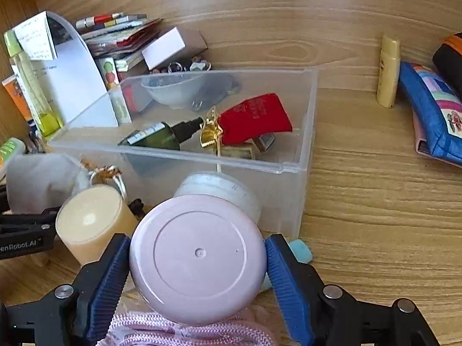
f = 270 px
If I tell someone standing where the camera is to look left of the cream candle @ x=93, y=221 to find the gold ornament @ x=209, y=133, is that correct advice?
no
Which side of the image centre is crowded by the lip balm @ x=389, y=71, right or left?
right
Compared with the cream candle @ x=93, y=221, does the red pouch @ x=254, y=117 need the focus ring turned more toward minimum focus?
no
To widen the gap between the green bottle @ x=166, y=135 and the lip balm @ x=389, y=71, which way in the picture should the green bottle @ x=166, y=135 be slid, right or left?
left
